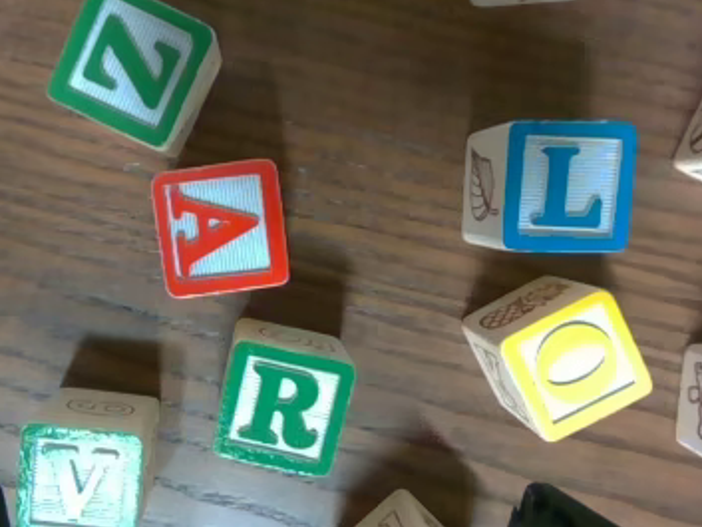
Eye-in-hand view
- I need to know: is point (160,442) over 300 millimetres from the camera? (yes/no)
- no
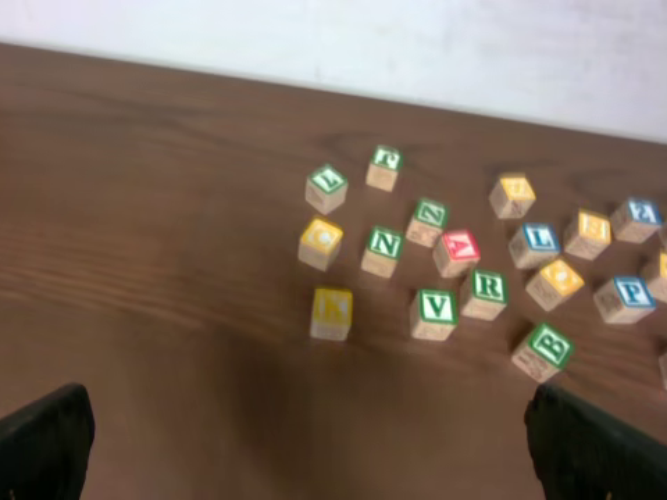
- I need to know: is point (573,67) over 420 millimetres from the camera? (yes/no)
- yes
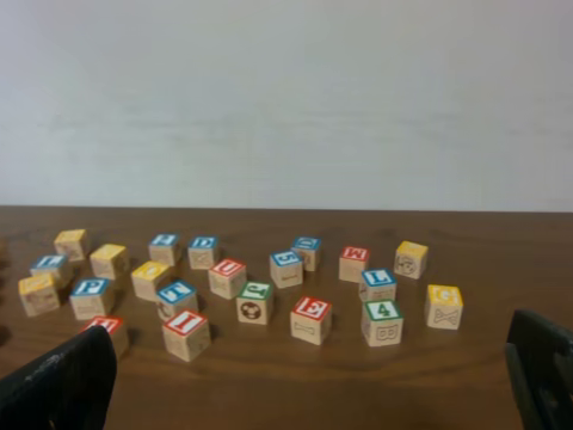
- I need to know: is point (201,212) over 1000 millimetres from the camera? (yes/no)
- no
